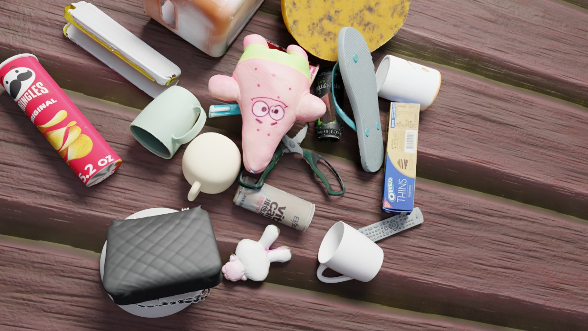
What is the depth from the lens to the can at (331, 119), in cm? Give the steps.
Edges: (329, 67), (329, 141)
Real size across the view ~ 13.9 cm
Apparent size = 141 - 67 = 74 px
Focal length ~ 420 px
Distance from the camera = focal length * real size / apparent size = 420 * 13.9 / 74 = 78.9 cm
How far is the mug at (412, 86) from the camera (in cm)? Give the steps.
Edges: (376, 71), (438, 92)
Real size across the view ~ 12.7 cm
Apparent size = sqrt((438 - 376)**2 + (92 - 71)**2) = 65 px
Distance from the camera = focal length * real size / apparent size = 420 * 12.7 / 65 = 82.1 cm
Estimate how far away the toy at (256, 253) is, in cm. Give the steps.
Edges: (227, 279), (286, 246)
Real size across the view ~ 11.6 cm
Apparent size = sqrt((286 - 227)**2 + (279 - 246)**2) = 68 px
Distance from the camera = focal length * real size / apparent size = 420 * 11.6 / 68 = 71.6 cm
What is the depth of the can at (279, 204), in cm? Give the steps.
Edges: (237, 188), (312, 219)
Real size across the view ~ 14.1 cm
Apparent size = sqrt((312 - 237)**2 + (219 - 188)**2) = 81 px
Distance from the camera = focal length * real size / apparent size = 420 * 14.1 / 81 = 73.1 cm
